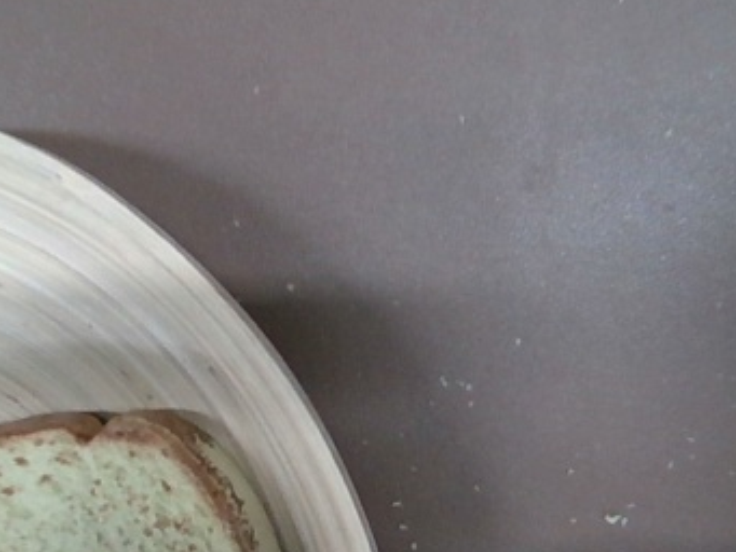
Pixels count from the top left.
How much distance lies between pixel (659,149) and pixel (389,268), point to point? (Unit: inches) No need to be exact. About 3 inches.
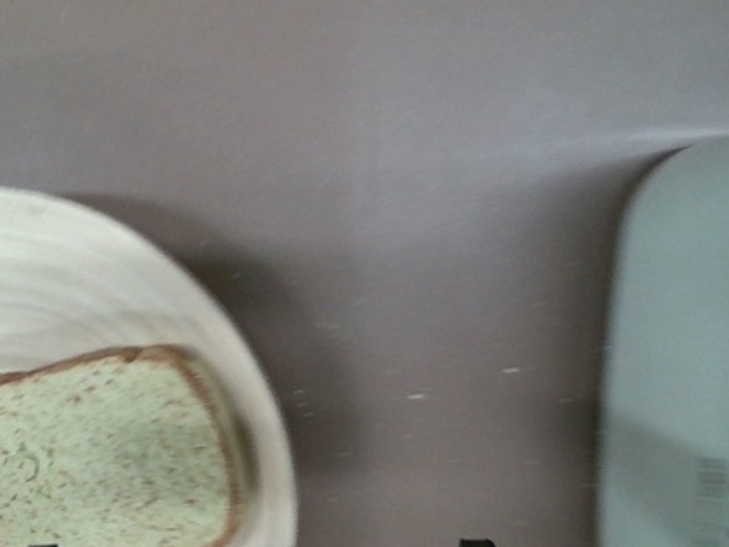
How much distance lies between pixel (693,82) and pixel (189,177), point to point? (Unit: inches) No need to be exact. About 9 inches.
